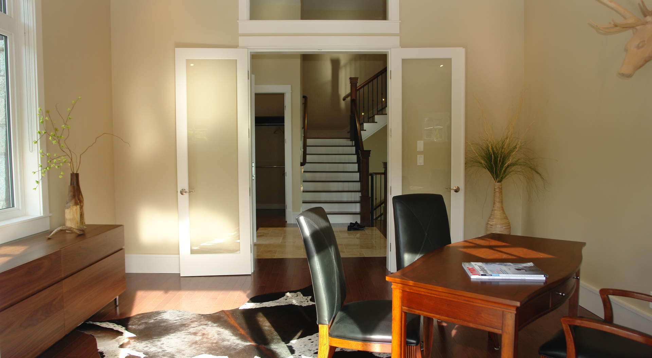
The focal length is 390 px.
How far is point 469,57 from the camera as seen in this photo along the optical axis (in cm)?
414

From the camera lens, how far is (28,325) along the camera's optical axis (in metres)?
2.19

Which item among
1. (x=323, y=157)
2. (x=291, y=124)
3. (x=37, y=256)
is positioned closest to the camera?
(x=37, y=256)

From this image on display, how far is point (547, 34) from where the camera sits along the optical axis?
3.68m

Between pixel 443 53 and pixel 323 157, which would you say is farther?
pixel 323 157

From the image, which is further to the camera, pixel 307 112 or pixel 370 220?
pixel 307 112

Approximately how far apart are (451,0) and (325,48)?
4.71 feet

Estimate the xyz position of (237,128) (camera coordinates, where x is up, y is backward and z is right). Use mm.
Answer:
(530, -4098, -933)

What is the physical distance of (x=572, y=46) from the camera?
3.30 m

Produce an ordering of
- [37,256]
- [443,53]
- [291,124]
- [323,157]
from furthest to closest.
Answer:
[323,157], [291,124], [443,53], [37,256]

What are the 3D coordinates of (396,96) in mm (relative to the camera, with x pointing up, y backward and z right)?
(872, -4098, 746)

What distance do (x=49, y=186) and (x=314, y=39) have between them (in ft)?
9.15

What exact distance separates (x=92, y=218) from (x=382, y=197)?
263 inches

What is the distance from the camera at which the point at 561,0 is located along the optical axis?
3445mm

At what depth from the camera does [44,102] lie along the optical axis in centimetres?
305

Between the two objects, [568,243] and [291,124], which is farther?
[291,124]

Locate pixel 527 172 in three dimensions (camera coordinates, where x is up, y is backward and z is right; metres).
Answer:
(0.07, -4.07, 2.12)

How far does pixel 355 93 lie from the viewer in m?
8.31

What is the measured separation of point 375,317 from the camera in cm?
195

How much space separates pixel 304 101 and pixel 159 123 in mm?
4121

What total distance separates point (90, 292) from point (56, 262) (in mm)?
485

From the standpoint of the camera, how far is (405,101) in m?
4.14

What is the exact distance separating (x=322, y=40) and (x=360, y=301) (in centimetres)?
291
